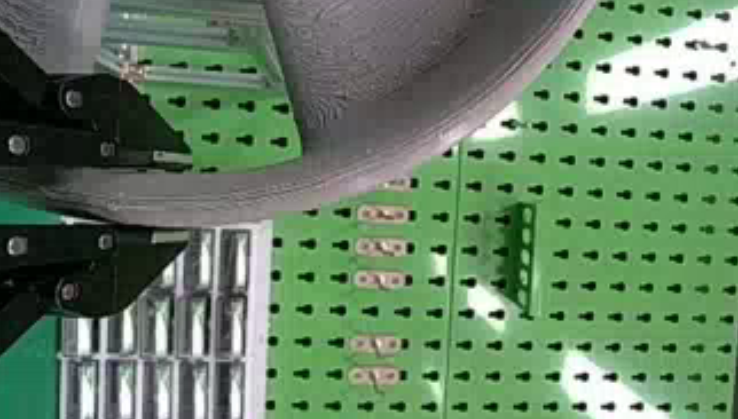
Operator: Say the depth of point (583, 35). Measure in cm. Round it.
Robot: I'd say 76 cm.
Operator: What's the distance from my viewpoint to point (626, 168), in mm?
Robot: About 777 mm.
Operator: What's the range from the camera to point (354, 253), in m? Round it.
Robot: The camera is 0.75 m from point (354, 253).
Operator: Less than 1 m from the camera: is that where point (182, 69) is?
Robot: yes
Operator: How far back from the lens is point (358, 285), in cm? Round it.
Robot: The camera is 76 cm from point (358, 285).
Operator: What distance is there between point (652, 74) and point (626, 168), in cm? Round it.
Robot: I get 16 cm.
